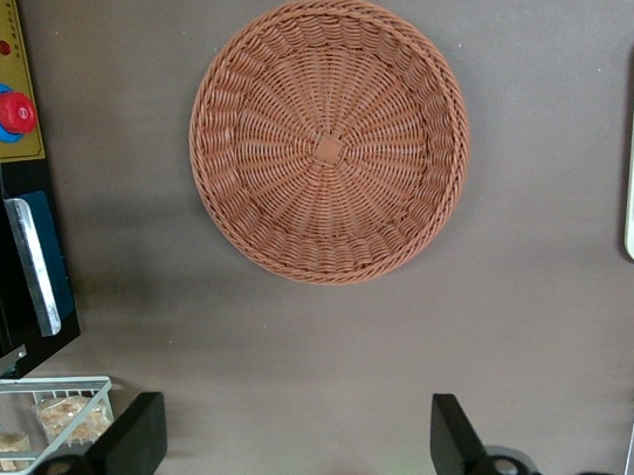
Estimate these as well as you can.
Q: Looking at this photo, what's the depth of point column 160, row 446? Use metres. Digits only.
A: 0.144
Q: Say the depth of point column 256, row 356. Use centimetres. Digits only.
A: 61.9
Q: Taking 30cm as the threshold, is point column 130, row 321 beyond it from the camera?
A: Yes
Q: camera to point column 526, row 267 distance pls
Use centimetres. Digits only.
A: 54.3
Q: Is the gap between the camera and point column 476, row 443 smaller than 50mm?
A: No
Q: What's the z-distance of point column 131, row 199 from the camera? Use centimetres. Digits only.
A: 57.3
